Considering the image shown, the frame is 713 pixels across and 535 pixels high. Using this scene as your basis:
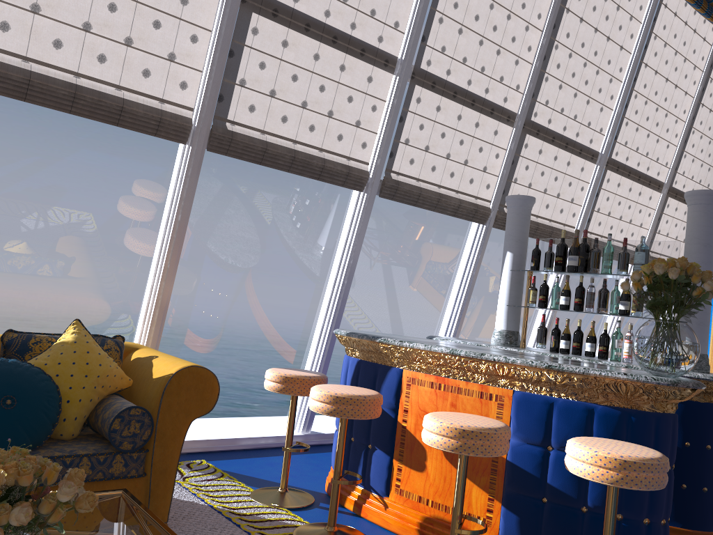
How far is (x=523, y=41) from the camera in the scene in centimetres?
561

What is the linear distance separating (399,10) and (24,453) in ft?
13.3

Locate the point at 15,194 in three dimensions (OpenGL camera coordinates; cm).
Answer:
(-1247, 279, -2174)

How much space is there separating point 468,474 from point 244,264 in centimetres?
2267

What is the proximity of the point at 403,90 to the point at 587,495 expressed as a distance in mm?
3331

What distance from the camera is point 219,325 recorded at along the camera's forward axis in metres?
24.8

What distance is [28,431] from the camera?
268cm

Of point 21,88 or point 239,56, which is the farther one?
point 239,56

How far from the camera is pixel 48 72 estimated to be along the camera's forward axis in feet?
11.4

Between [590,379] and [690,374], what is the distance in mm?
1143

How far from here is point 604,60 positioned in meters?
6.37

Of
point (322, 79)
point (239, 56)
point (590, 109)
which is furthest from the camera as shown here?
point (590, 109)

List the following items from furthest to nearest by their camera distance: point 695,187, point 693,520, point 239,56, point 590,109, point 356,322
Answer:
1. point 356,322
2. point 695,187
3. point 590,109
4. point 239,56
5. point 693,520

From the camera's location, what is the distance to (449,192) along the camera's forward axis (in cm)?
558

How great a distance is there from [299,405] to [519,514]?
8.80ft

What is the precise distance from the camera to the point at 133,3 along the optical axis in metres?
3.64

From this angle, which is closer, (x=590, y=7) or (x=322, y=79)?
(x=322, y=79)

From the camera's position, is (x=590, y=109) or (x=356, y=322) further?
(x=356, y=322)

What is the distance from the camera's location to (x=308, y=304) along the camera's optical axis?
85.3ft

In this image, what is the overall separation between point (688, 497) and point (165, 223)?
12.2 feet

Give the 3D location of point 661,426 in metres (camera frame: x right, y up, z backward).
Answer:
(1.34, -0.70, -2.83)

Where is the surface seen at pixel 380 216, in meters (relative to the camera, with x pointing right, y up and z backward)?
(0.47, 2.56, -27.38)

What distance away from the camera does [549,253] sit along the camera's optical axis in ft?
14.5
